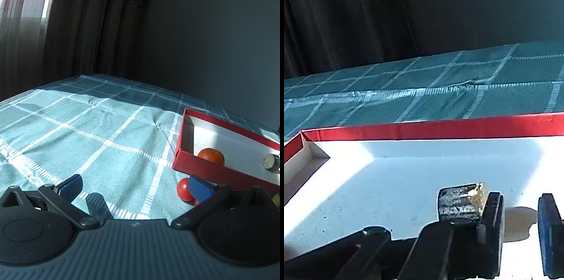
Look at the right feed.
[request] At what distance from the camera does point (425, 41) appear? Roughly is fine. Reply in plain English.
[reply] Along the camera's viewing axis, point (425, 41) is 1.44 meters out.
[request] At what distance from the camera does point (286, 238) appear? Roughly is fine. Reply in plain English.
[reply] Along the camera's viewing axis, point (286, 238) is 0.33 meters out.
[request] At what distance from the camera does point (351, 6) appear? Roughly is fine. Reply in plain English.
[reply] Along the camera's viewing axis, point (351, 6) is 1.29 meters out.
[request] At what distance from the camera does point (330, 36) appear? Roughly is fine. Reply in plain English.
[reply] Along the camera's viewing axis, point (330, 36) is 1.18 meters out.
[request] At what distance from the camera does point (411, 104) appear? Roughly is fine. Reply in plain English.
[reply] Along the camera's viewing axis, point (411, 104) is 0.50 meters out.
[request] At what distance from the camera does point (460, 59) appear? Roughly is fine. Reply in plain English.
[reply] Along the camera's viewing axis, point (460, 59) is 0.61 meters out.
